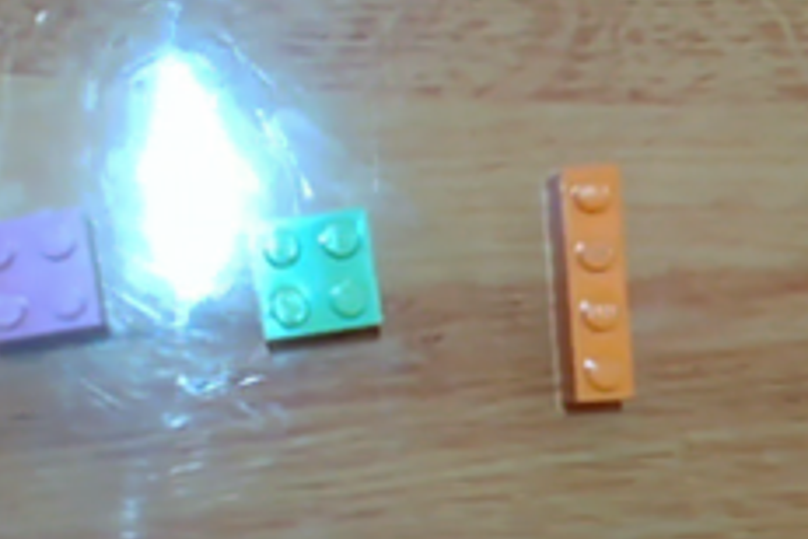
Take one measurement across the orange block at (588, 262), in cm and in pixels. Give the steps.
Real span ≈ 3.2 cm
Edge pixels: (583, 169), (598, 403)
Span in the image = √((598 - 583)² + (403 - 169)²) = 234 px
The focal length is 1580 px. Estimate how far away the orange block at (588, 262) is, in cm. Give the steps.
Depth = focal length × real span / span in the image = 1580 × 3.2 / 234 = 21.6 cm
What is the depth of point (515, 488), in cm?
22.2
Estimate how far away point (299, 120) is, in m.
0.22
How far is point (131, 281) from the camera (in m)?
0.22
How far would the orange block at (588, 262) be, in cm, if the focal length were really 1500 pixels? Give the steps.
Depth = focal length × real span / span in the image = 1500 × 3.2 / 234 = 20.5 cm
